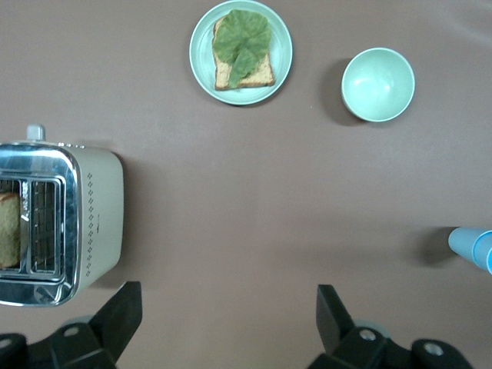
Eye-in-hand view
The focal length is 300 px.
> Planning a pinch grasp on the green bowl seen at (377, 85): how wide is it?
Options: 78 mm | 133 mm | 228 mm
133 mm
> So which is further, the toaster seen at (61, 223) or the plate seen at (283, 52)?
Options: the plate | the toaster
the plate
> depth from camera for the green bowl seen at (377, 85)
Options: 590 mm | 2553 mm | 1227 mm | 5311 mm
590 mm
